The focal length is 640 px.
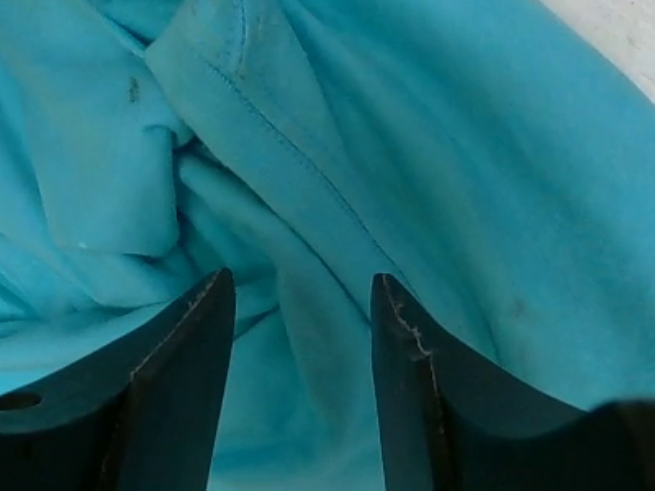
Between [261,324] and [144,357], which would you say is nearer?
[144,357]

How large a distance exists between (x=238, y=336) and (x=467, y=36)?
10.8 cm

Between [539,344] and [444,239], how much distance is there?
40 millimetres

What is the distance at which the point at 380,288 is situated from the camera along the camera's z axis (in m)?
0.138

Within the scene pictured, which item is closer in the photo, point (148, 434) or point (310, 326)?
point (148, 434)

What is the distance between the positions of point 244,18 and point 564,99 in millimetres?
88

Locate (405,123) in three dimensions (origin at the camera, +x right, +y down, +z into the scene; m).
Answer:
(0.022, -0.035, 0.182)

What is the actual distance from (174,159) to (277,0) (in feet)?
0.179

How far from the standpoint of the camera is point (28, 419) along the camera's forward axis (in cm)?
6.6

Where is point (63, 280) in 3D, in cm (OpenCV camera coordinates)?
(-8.5, 1.1, 20.5)

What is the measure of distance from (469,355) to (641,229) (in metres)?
0.100

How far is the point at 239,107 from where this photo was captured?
6.80 inches

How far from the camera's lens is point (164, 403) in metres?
0.089

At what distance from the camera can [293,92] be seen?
0.176 m

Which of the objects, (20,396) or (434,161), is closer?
(20,396)

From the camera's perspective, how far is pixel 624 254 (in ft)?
0.570

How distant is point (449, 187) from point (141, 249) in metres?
0.090

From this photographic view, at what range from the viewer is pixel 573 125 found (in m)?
0.172

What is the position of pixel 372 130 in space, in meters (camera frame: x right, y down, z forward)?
(0.013, -0.034, 0.185)

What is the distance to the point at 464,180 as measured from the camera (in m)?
0.181

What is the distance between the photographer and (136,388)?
0.082m
